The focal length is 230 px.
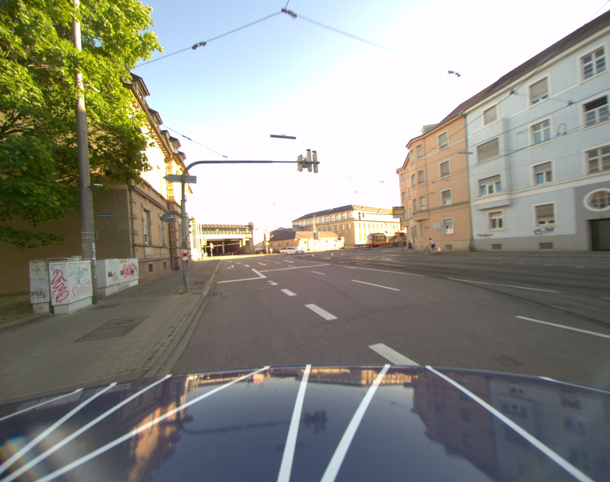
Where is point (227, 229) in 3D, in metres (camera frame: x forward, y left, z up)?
(80.29, 26.29, 3.60)

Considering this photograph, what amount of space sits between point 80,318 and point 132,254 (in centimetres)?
675

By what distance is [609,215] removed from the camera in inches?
612

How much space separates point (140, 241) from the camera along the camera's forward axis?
44.1ft

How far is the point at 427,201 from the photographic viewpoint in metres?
29.7

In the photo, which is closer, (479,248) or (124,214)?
(124,214)

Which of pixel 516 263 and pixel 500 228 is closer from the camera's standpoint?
pixel 516 263

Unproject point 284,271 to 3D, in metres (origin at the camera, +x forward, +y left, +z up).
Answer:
(16.65, 1.44, -2.23)

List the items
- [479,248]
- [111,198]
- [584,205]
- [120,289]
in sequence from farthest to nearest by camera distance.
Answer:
[479,248] > [584,205] > [111,198] > [120,289]

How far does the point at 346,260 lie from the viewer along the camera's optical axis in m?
22.9

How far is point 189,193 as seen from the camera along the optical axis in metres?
32.1

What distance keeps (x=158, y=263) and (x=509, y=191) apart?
1215 inches

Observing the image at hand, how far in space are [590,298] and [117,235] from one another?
17.9 m

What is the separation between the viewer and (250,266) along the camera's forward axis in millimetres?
23271

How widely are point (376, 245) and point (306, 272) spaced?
160 feet

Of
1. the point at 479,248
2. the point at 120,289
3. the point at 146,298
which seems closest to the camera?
the point at 146,298

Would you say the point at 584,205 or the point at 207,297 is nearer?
the point at 207,297

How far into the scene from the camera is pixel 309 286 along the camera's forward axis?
9876 millimetres

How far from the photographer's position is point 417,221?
34.8 meters

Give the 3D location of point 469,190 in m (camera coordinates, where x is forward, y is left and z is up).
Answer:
(24.69, -17.63, 5.31)

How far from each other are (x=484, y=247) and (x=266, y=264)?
2250 cm

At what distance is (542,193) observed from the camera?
62.1ft

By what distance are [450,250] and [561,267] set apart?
16700 millimetres
